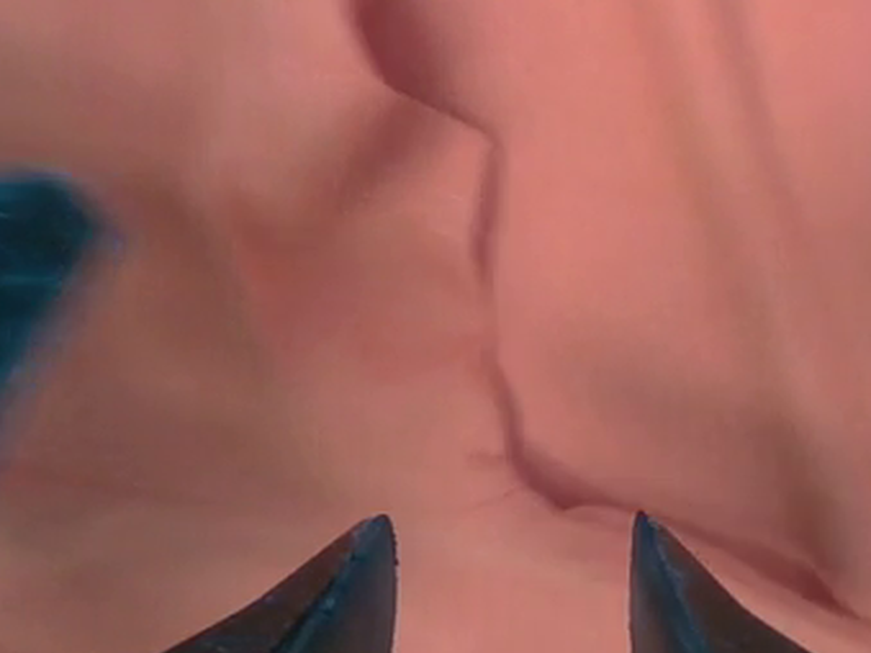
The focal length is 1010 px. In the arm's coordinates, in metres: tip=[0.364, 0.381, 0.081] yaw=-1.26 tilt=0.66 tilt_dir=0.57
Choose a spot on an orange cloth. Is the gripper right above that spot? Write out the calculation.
Orange cloth: pixel (862, 196)
Spot straight below the gripper: (583, 436)
Error right in the image ≈ 0.053 m
Error up in the image ≈ 0.049 m
Image right, in the arm's axes = (cos(yaw), sin(yaw)) = (cos(-1.26), sin(-1.26)) = (0.306, -0.952)
Image up, in the arm's axes = (-sin(yaw), cos(yaw)) = (0.952, 0.306)
Move = error right * image right + error up * image up = 0.053 * (0.306, -0.952) + 0.049 * (0.952, 0.306) = (0.063, -0.035) m
Target = tip + move = (0.364, 0.381) + (0.063, -0.035) = (0.427, 0.346) m
Distance to move = sqrt(0.063^2 + (-0.035)^2) = 0.072 m
Lined up (within 0.02 m)? 0.072 >= 0.02, so no
